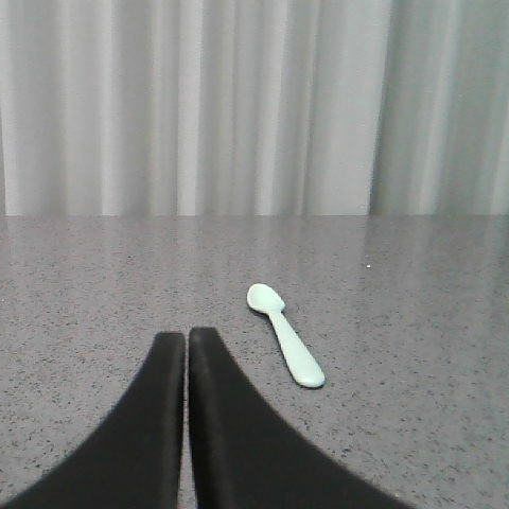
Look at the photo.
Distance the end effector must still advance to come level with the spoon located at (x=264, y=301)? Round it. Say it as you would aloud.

Thirteen inches.

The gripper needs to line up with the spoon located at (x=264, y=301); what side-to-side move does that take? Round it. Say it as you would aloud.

Three inches right.

